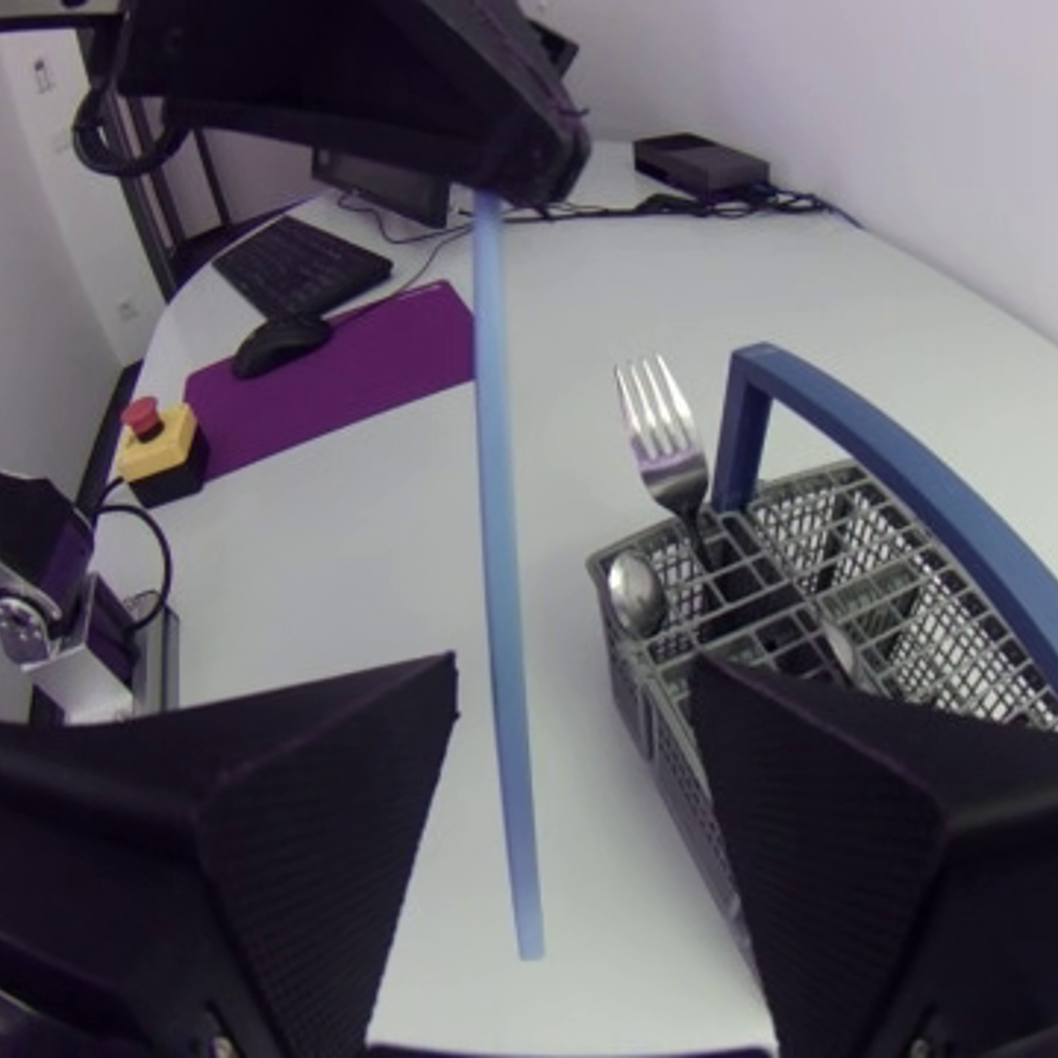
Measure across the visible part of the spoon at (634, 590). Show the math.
Real size ≈ 3.2 cm
Opposite edges: (622, 554), (648, 632)
Apparent size = √((648 - 622)² + (632 - 554)²) = 82 px
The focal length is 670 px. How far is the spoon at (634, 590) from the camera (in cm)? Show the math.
Depth = focal length · real size / apparent size = 670 · 3.2 / 82 = 26.1 cm
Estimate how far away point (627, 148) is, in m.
1.19
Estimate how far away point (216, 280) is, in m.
0.96
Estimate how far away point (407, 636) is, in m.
0.41
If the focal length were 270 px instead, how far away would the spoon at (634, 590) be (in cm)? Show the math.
Depth = focal length · real size / apparent size = 270 · 3.2 / 82 = 10.5 cm
